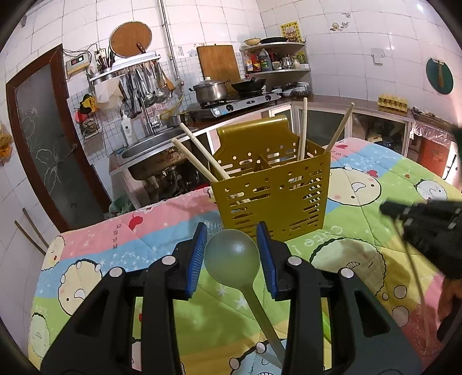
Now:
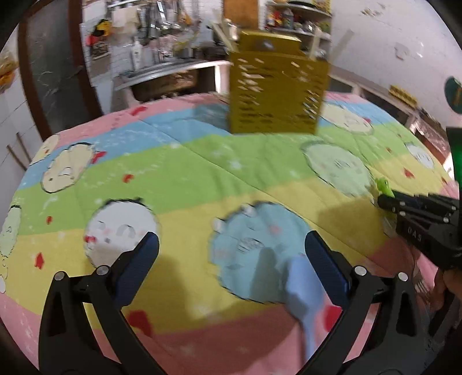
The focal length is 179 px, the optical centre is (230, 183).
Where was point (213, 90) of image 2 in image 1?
hidden
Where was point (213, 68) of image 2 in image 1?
[204, 134]
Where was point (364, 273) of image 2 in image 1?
on the gripper
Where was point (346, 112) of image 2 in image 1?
[349, 173]
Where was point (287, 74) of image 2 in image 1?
[282, 188]
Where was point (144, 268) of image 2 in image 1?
on the gripper
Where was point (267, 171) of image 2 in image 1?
[274, 304]
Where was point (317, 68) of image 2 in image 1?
[313, 165]
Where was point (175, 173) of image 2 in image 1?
[186, 315]
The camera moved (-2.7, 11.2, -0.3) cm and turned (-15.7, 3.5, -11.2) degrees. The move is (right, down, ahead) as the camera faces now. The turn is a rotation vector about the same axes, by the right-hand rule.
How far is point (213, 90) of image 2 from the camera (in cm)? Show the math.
Match in image 1: hidden, so can't triangulate
Depth by eye ≈ 107.0 cm
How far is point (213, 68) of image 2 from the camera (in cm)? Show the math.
Match in image 1: (204, 134)
Lens distortion: too large to triangulate
Depth by eye ≈ 94.0 cm
